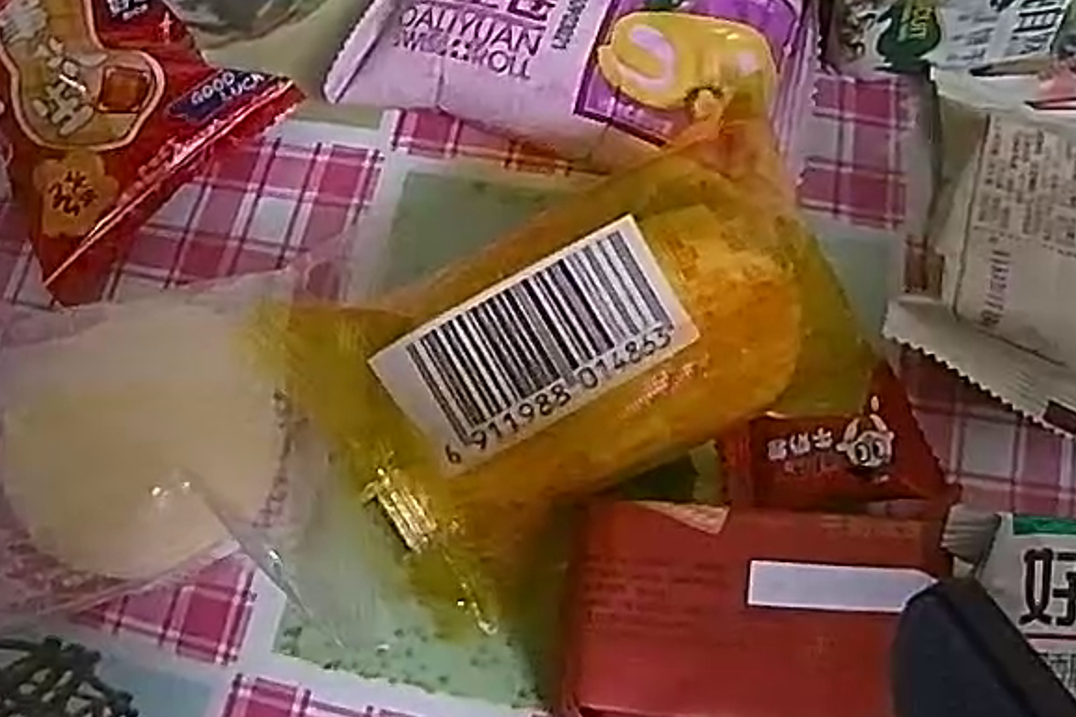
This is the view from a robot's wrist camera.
- Left or right: which way does the orange-red packet at x=110, y=103 travel to reach the red peanut packet at x=700, y=615 in this shot?
= right
- The orange-red packet at x=110, y=103 stays put; if you carried the barcode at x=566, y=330 there, would you move it right or left across the image?
= left
- Is the barcode more than 1 centimeter wide? Yes or no?
= Yes.
